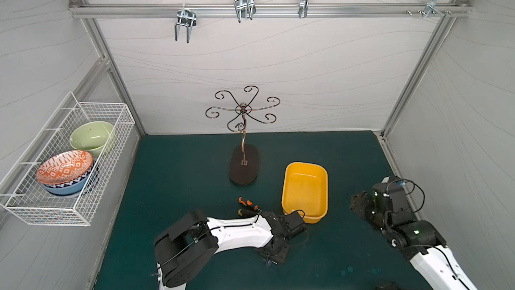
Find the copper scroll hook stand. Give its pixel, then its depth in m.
(237, 123), 0.798 m
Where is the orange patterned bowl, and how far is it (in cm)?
(72, 164), 65.7 cm
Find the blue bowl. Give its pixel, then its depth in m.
(75, 186), 0.581 m
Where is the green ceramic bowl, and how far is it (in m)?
(92, 136), 0.750 m
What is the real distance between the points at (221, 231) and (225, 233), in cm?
0.9
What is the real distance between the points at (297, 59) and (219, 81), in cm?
32.4
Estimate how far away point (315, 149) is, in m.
1.19
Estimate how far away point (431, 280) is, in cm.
49.1
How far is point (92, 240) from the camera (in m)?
0.89
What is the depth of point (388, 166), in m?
1.12
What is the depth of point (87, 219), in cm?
59.8
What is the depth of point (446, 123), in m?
0.89
